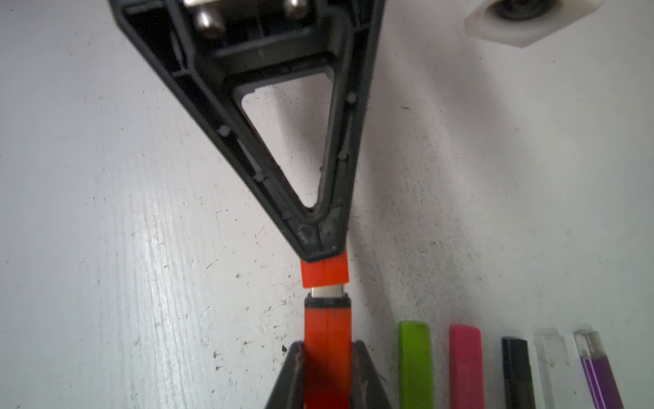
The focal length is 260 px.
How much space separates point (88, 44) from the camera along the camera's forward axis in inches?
7.39

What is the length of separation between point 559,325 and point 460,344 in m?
0.09

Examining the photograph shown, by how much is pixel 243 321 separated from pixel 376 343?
8.6cm

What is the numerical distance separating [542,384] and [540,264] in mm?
78

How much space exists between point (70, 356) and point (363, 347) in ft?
0.53

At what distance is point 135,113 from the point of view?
7.10 inches

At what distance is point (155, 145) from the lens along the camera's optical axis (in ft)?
0.58

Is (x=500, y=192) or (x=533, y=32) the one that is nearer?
(x=533, y=32)

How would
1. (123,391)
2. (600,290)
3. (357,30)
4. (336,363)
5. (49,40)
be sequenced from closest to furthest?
(357,30)
(336,363)
(123,391)
(49,40)
(600,290)

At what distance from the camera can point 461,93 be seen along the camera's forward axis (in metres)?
0.23

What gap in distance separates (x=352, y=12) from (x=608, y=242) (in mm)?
290

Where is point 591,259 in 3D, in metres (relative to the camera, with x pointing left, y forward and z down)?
(-0.217, 0.211, 0.042)

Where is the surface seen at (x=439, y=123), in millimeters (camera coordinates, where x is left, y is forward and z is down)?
(-95, 221, -64)

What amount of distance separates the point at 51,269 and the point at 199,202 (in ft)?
0.28

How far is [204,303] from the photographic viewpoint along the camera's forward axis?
0.513 ft

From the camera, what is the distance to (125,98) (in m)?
0.18

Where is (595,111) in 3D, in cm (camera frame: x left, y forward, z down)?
(-26.6, 25.8, -8.6)

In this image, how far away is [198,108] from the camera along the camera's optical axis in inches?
2.65

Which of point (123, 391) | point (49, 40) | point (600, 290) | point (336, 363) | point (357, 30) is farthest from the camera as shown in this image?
point (600, 290)

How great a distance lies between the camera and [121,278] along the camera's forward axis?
153mm

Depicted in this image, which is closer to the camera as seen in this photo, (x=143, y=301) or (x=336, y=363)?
(x=336, y=363)

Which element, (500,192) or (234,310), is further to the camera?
(500,192)

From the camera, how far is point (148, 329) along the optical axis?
5.84 inches
